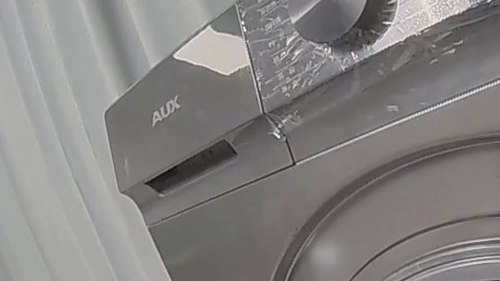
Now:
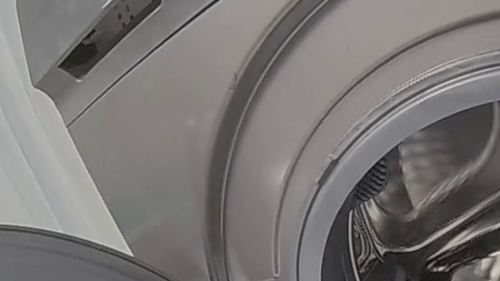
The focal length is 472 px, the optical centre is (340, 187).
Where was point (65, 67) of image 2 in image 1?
[150, 184]
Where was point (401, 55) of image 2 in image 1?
[428, 233]
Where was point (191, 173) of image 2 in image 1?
out of view
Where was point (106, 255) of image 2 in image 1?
out of view
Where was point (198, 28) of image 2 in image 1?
[268, 185]
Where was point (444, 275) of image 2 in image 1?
out of view
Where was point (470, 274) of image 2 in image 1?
out of view
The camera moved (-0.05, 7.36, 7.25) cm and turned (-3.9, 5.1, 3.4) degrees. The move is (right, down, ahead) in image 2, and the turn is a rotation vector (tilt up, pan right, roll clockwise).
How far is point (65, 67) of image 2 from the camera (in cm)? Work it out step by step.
Match in image 1: (150, 184)
Lens distortion: too large to triangulate
Depth by eye ≈ 32.9 cm
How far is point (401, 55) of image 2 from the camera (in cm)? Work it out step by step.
Match in image 1: (428, 233)
Lens distortion: small
Without the rotation = (428, 233) rotated by (3.9, -5.1, -3.4) degrees = (386, 196)
Parallax in y = 196 − 55 = 141 px
Pixels from centre = 196 − 187 = 9 px
Depth = (focal length × move down − pixels from centre × move ahead) ÷ parallax = (472 × 7.36 − 9 × 7.25) ÷ 141 = (3473.92 − 65.25) ÷ 141 = 3408.67 ÷ 141 = 24.2 cm
